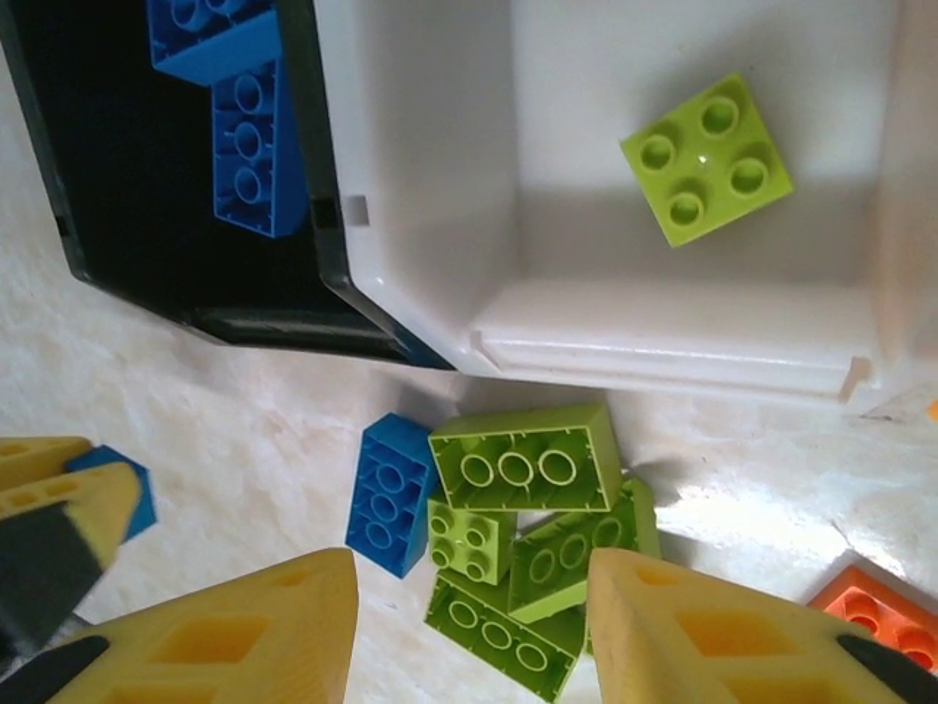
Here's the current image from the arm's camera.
[INFO] end effector centering move for the lime green brick at pixel (708,167): right: 5.9 centimetres; up: 5.3 centimetres
[INFO] gripper-frame in-plane end effector move to the orange lego at pixel (855,597): right: 11.8 centimetres; down: 7.0 centimetres
[INFO] TCP lateral offset to the white bin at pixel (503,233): right: 1.1 centimetres
[INFO] wrist cam up-down from the gripper's centerline to the white bin: up: 2.8 centimetres
